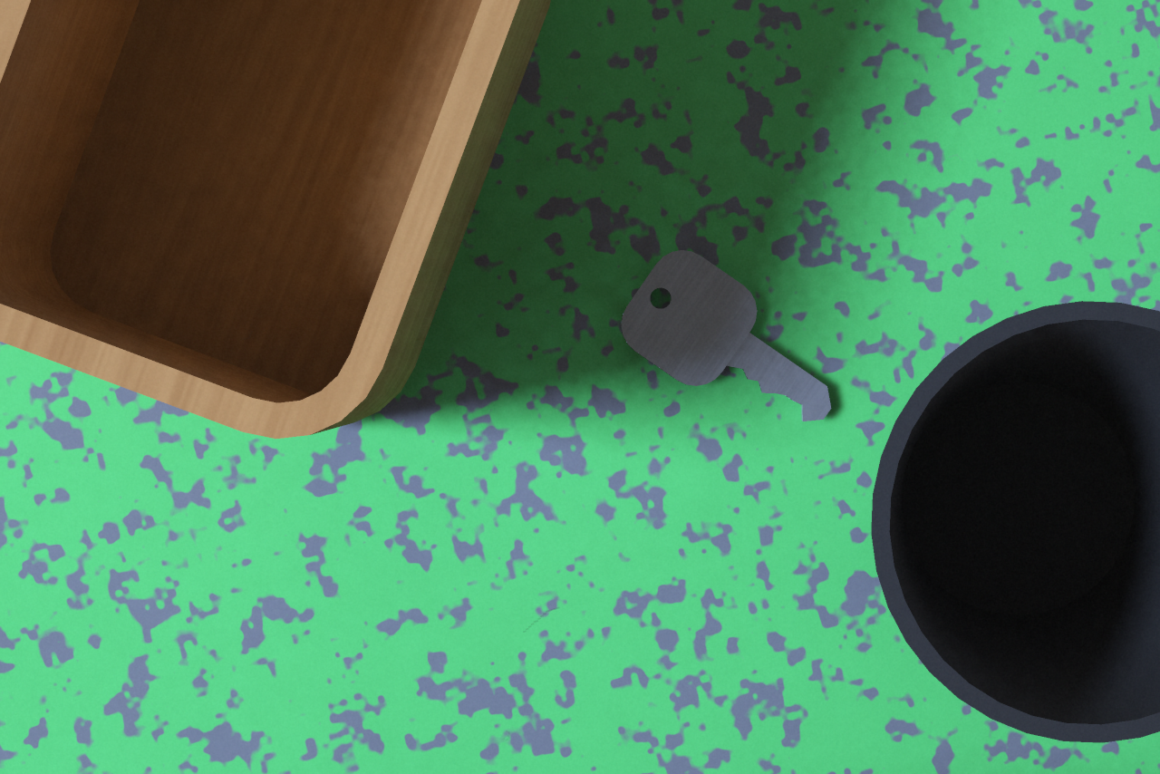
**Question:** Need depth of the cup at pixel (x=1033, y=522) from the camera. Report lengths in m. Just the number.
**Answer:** 0.515

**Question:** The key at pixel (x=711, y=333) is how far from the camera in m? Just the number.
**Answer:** 0.515

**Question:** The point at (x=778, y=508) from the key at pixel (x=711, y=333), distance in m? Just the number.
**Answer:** 0.036

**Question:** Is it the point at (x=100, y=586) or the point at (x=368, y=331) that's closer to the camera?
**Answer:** point at (x=368, y=331)

